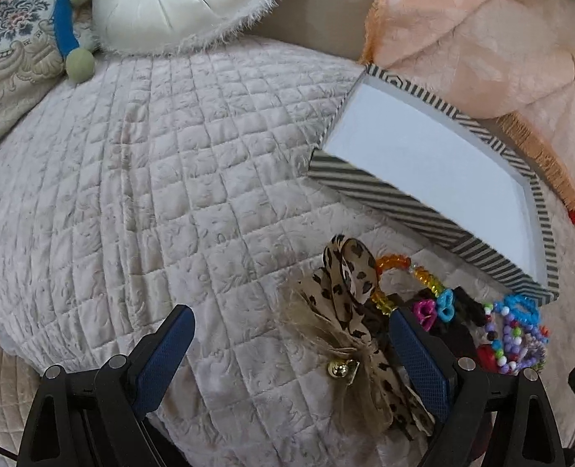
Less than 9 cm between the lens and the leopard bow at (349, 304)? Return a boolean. false
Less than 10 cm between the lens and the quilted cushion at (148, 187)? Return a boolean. false
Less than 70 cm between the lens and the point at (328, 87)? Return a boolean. true
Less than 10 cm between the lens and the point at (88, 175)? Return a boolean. false
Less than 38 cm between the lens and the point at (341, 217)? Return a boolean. true
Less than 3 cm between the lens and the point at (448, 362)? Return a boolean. false
